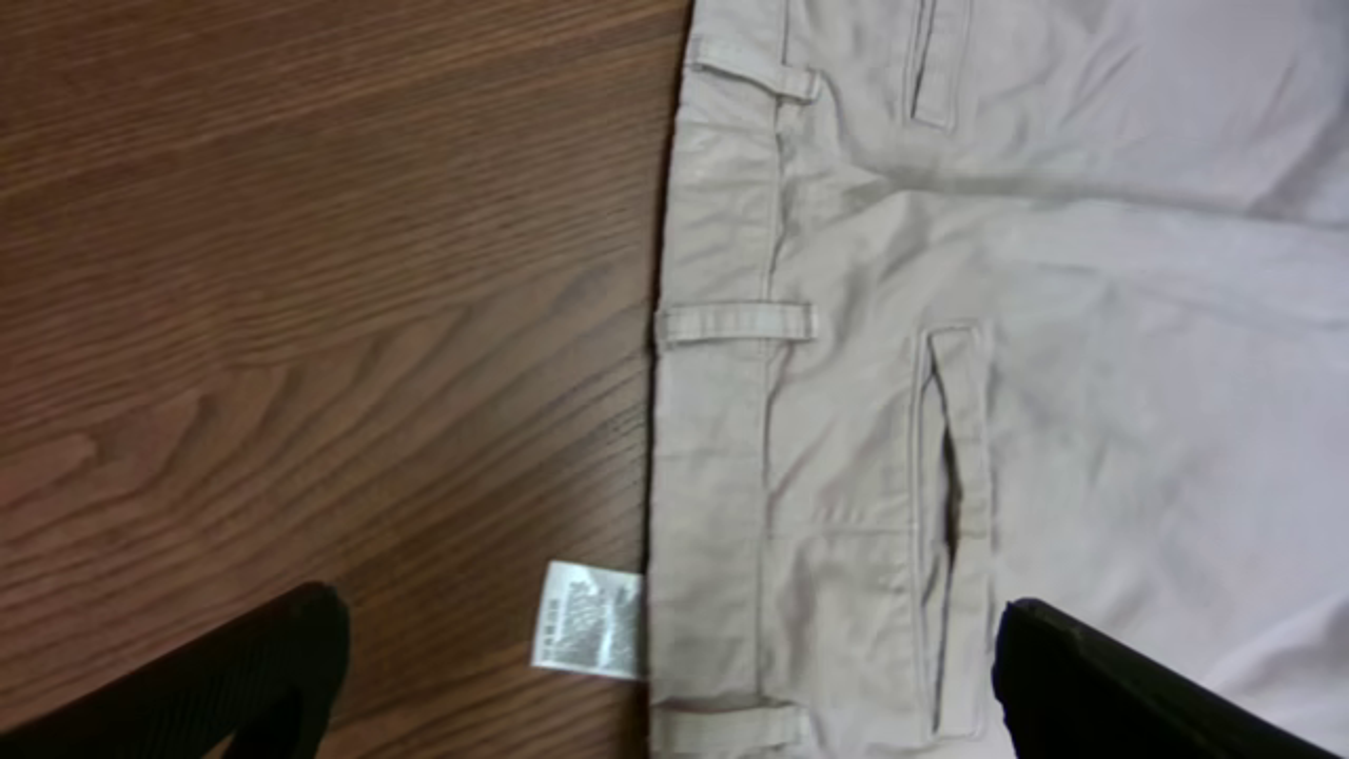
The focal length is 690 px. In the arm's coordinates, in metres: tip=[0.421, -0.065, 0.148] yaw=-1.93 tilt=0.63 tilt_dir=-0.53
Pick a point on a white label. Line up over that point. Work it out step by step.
White label: pixel (587, 633)
Going straight down, the gripper lands at: (620, 544)
Gap right in the image ≈ -0.011 m
Gap up in the image ≈ -0.031 m
Image right, in the arm's axes = (cos(yaw), sin(yaw)) = (cos(-1.93), sin(-1.93)) = (-0.352, -0.936)
Image up, in the arm's axes = (-sin(yaw), cos(yaw)) = (0.936, -0.352)
Move = gap right × image right + gap up × image up = -0.011 × (-0.352, -0.936) + (-0.031) × (0.936, -0.352) = (-0.025, 0.021) m
Target = tip + move = (0.421, -0.065) + (-0.025, 0.021) = (0.396, -0.044) m
Distance to move = √((-0.025)² + 0.021²) = 0.033 m
Already lined up (within 0.02 m)? 0.033 ≥ 0.02, so no
